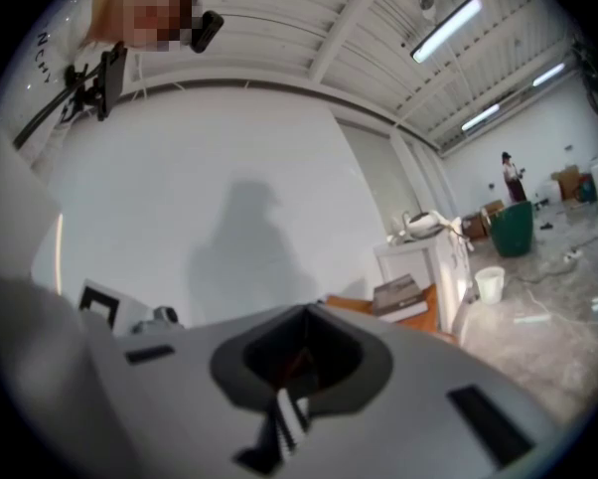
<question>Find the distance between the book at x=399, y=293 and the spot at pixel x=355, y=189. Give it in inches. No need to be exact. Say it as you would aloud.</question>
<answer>forty-two inches</answer>
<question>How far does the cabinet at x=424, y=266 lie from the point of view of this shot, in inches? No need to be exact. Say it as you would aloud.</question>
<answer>thirty-two inches</answer>
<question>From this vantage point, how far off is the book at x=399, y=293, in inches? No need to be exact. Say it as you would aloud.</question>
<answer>sixteen inches</answer>
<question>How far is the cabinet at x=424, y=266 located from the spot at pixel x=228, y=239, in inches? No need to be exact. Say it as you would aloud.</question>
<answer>forty-nine inches</answer>
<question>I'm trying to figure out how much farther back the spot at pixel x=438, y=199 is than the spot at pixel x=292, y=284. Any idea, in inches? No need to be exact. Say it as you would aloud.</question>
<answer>sixty-two inches</answer>
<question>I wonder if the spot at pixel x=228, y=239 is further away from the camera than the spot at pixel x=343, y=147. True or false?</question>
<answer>false</answer>
